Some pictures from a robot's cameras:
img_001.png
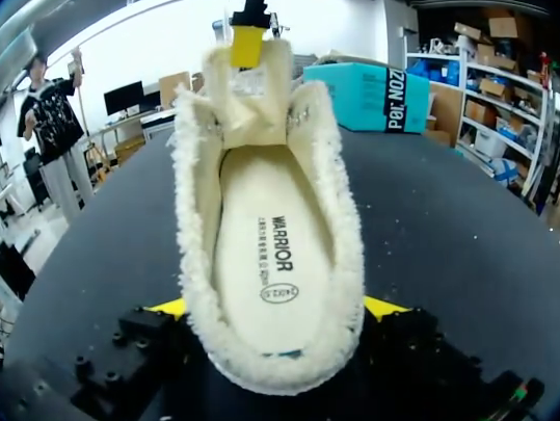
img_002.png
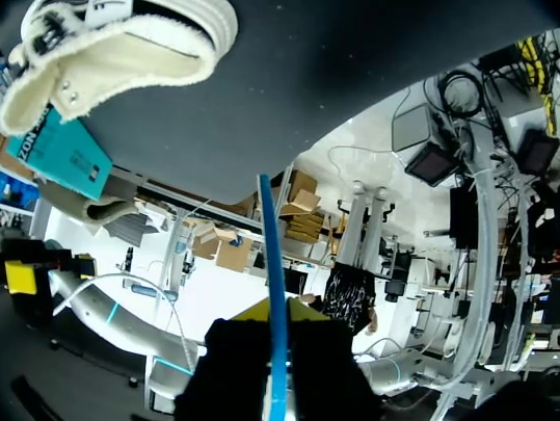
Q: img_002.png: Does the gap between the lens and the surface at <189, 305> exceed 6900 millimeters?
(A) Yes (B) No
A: B
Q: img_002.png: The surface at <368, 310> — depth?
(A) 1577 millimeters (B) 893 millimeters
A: A
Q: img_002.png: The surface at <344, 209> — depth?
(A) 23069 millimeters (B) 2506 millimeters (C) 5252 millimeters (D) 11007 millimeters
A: B
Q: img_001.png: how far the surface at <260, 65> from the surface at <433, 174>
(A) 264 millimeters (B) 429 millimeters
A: A
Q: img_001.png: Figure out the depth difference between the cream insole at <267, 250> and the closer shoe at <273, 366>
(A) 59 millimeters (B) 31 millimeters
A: A
